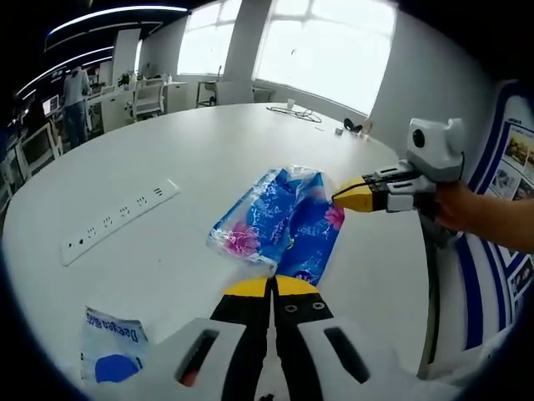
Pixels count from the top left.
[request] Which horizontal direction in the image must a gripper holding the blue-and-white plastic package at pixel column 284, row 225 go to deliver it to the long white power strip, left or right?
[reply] left
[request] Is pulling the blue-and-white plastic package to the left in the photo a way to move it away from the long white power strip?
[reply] no
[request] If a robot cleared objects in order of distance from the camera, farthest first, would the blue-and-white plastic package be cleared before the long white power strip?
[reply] no
